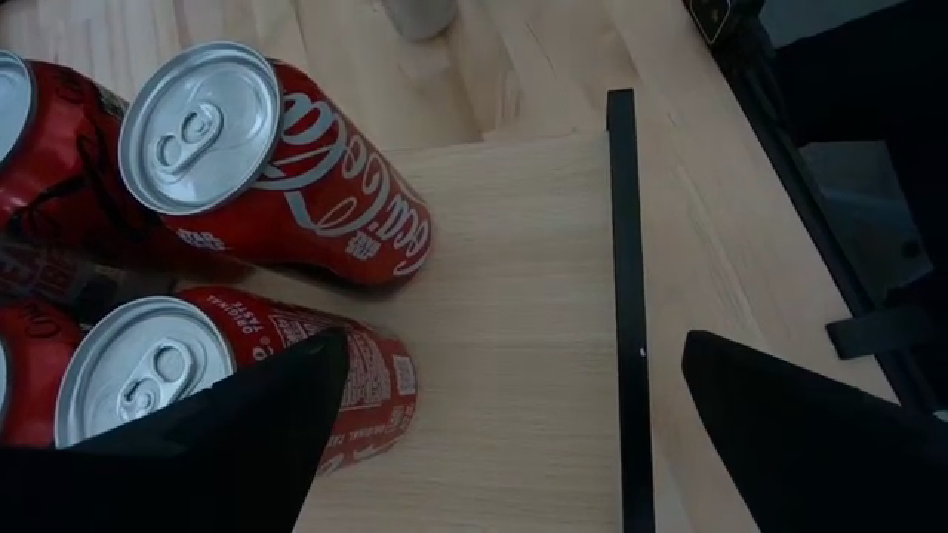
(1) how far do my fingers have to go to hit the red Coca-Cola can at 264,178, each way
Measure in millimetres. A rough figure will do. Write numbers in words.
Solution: Sixty-seven millimetres left, thirty-five millimetres up, thirty-two millimetres forward.
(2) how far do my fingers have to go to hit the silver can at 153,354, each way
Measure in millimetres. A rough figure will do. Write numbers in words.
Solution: Ninety-one millimetres left, five millimetres down, eight millimetres forward.
